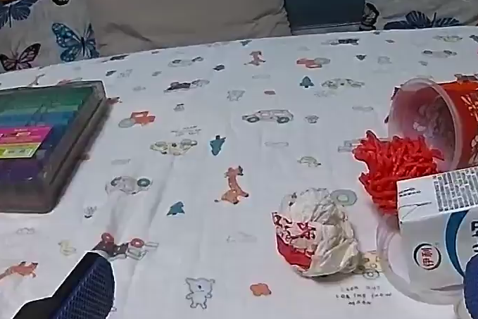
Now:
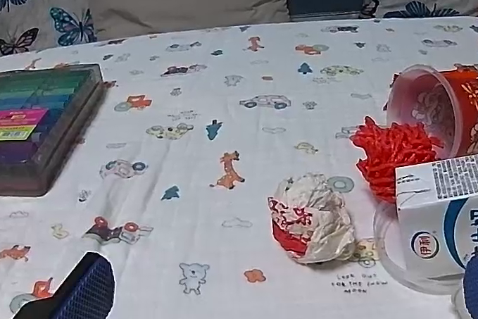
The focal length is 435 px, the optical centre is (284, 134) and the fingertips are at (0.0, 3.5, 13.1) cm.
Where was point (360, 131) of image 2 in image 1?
[362, 145]
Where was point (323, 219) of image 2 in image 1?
[327, 233]
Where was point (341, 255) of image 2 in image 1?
[345, 268]
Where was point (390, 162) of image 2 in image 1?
[391, 175]
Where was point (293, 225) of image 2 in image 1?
[297, 239]
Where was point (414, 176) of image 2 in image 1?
[416, 189]
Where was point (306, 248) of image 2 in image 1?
[310, 262]
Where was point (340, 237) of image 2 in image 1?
[344, 250]
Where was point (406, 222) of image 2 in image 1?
[408, 235]
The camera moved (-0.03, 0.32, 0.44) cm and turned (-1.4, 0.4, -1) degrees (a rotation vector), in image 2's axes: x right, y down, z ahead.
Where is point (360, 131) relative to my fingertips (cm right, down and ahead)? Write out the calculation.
In image 1: (362, 145)
Lens distortion: small
Corrected for the turn = (362, 145) rotated by (1.4, -0.4, 1) degrees = (359, 136)
Parallax in y = 136 - 131 = 5 px, too small to triangulate
Depth ~ 31.1 cm
Right of the camera = (x - centre x) * depth / focal length = (360 - 284) * 31.1 / 435 = 5.4 cm
Down from the camera = (y - centre y) * depth / focal length = (131 - 134) * 31.1 / 435 = -0.2 cm
From the fingertips = (right, down, depth) - fingertips = (5.4, -0.2, 31.1) - (0.0, 3.5, 13.1) = (5.4, -3.7, 18.0) cm
Between the fingers? no
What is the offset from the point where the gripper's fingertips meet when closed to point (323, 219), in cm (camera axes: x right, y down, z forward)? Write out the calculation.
In image 1: (327, 233)
Lens distortion: small
Corrected for the turn = (327, 233) rotated by (1.4, -0.4, 1) degrees = (322, 223)
Parallax in y = 223 - 219 = 4 px, too small to triangulate
Depth ~ 25.8 cm
Right of the camera = (x - centre x) * depth / focal length = (323 - 284) * 25.8 / 435 = 2.3 cm
Down from the camera = (y - centre y) * depth / focal length = (219 - 134) * 25.8 / 435 = 5.0 cm
From the fingertips = (right, down, depth) - fingertips = (2.3, 5.0, 25.8) - (0.0, 3.5, 13.1) = (2.3, 1.5, 12.7) cm
Between the fingers? no
